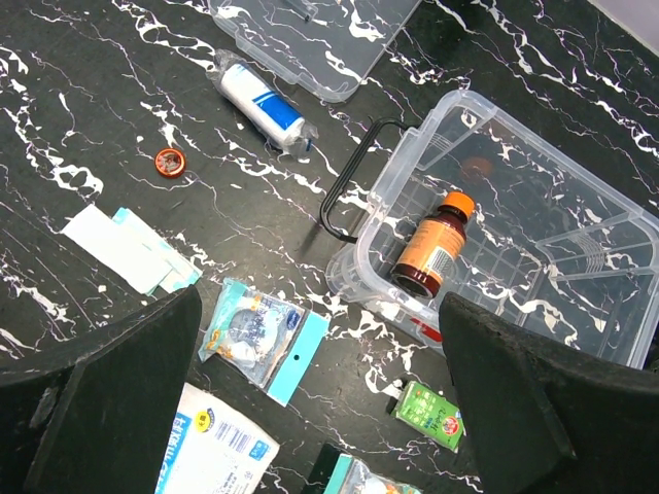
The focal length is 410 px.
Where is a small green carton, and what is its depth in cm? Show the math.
Pixel: (422, 409)
Edge pixels: (422, 433), (443, 398)
Apparent size = √((443 − 422)² + (433 − 398)²) = 41 px
True size ≈ 3.4 cm
Depth = focal length × true size ÷ apparent size = 410 × 3.4 ÷ 41 = 34.0 cm
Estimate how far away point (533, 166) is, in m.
0.314
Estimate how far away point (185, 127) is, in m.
0.371
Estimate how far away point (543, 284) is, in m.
0.416
